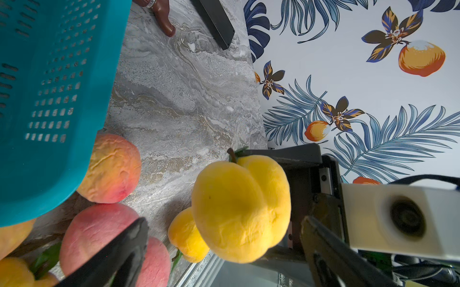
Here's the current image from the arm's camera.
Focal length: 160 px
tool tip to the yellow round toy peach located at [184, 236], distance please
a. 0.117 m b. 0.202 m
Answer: b.
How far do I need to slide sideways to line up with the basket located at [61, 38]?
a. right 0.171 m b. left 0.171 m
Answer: b.
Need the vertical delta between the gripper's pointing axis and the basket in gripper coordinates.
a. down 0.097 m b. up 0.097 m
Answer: b.
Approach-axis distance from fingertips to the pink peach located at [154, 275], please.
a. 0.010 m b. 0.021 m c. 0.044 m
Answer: c.
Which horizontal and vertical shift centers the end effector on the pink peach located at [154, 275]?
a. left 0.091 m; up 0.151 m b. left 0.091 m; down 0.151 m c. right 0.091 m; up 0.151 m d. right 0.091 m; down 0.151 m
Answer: b.
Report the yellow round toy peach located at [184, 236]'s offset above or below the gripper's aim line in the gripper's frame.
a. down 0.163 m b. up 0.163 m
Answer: a.
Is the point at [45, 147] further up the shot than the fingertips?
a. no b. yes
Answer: b.
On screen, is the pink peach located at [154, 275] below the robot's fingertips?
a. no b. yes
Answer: b.
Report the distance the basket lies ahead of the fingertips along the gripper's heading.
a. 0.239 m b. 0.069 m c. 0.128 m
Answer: c.
